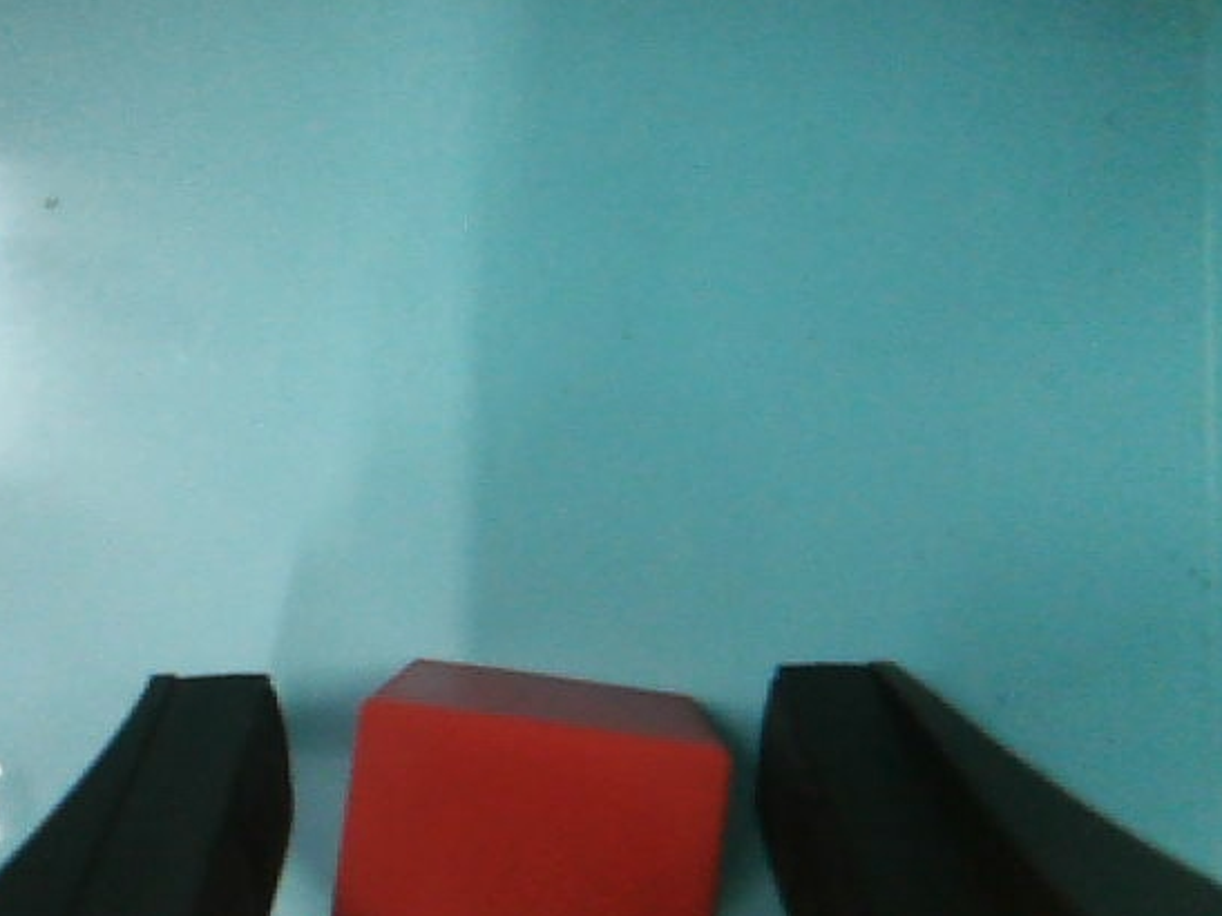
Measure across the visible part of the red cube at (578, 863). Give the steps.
True size ≈ 3.6 cm
Endpoints: (343, 835), (720, 880)
Apparent size = sqrt((720 - 343)^2 + (880 - 835)^2) = 380 px
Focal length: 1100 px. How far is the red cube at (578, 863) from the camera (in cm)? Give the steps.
Distance from the camera = focal length * true size / apparent size = 1100 * 3.6 / 380 = 10.4 cm
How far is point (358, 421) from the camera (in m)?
0.14
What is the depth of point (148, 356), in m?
0.14
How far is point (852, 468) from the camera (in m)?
0.14
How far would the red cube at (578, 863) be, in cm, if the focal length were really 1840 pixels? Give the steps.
Distance from the camera = focal length * true size / apparent size = 1840 * 3.6 / 380 = 17.4 cm
